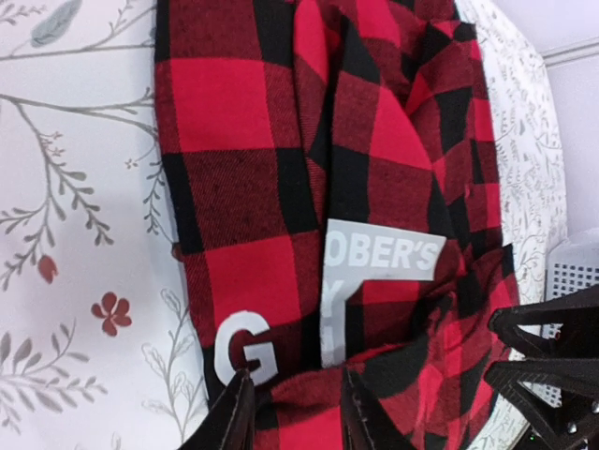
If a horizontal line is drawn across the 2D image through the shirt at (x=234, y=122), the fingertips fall below it.
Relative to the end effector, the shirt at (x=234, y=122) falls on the left.
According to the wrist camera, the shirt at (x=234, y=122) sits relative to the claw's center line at 7.1 cm up.
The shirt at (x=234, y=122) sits 11.9 cm from the camera.
